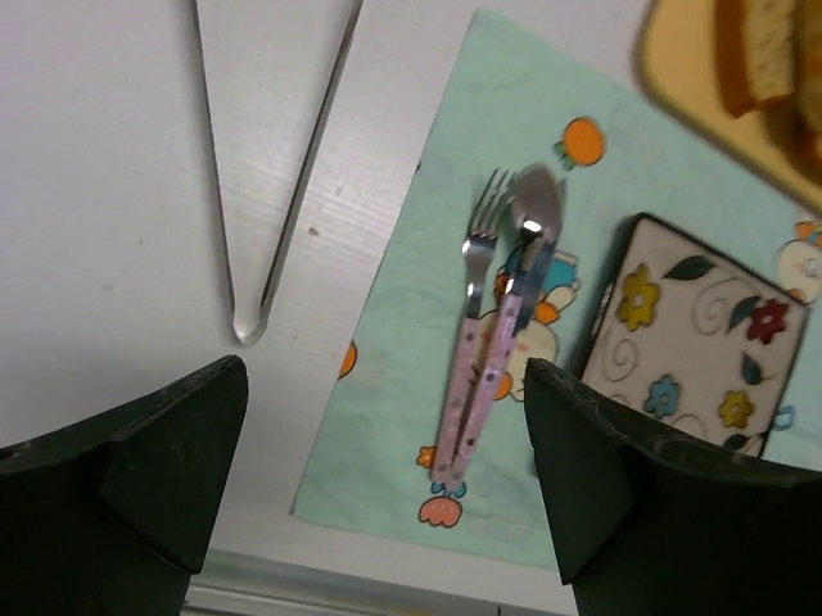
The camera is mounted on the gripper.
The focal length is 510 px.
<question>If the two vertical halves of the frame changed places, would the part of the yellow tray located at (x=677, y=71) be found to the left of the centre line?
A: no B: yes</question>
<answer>B: yes</answer>
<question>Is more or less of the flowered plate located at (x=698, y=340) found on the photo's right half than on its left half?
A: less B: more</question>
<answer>B: more</answer>
